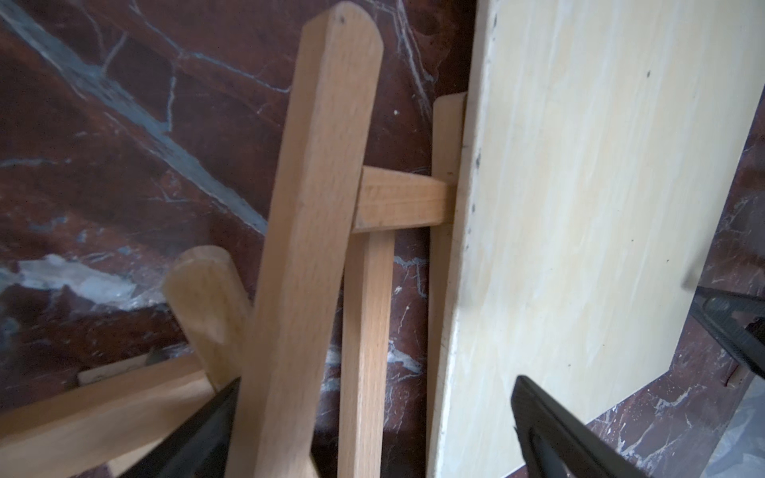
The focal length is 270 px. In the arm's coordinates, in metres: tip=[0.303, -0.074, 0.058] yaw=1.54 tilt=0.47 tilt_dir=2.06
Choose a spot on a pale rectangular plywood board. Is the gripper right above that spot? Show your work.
Pale rectangular plywood board: at (614, 92)
Where the gripper would land: (361, 354)
Error right in the image ≈ 0.123 m
Error up in the image ≈ 0.103 m
Image right, in the arm's axes = (cos(yaw), sin(yaw)) = (cos(1.54), sin(1.54)) = (0.031, 1.000)
Image up, in the arm's axes = (-sin(yaw), cos(yaw)) = (-1.000, 0.031)
Move = error right · image right + error up · image up = 0.123 · (0.031, 1.000) + 0.103 · (-1.000, 0.031) = (-0.099, 0.126) m
Target = tip + move = (0.303, -0.074) + (-0.099, 0.126) = (0.204, 0.052) m
Distance to move = √((-0.099)² + 0.126²) = 0.160 m
Lined up (within 0.02 m)? 0.160 ≥ 0.02, so no
